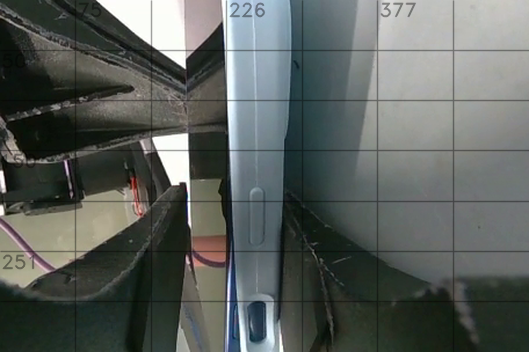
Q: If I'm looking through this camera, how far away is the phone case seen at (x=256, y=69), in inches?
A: ~3.9 in
